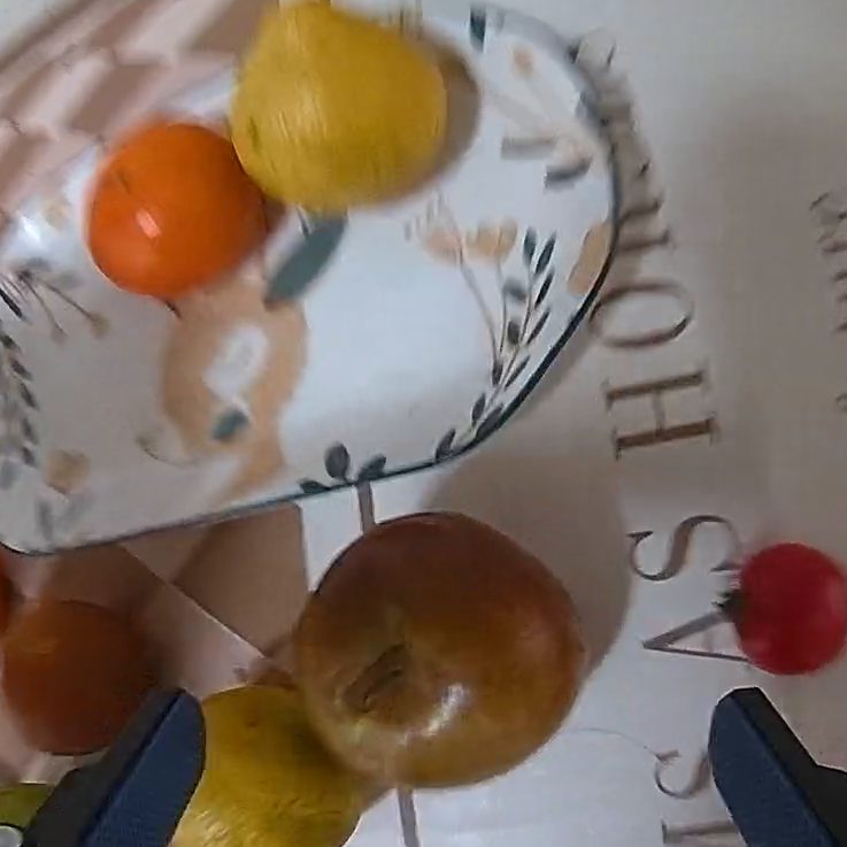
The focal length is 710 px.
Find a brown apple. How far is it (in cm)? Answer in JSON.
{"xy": [438, 647], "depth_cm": 14.1}
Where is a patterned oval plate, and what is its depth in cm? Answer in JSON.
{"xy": [528, 364], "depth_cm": 16.7}
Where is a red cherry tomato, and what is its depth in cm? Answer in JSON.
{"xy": [792, 607], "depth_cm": 14.5}
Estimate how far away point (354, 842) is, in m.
0.201
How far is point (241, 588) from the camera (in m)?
0.221
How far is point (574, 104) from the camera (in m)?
0.168
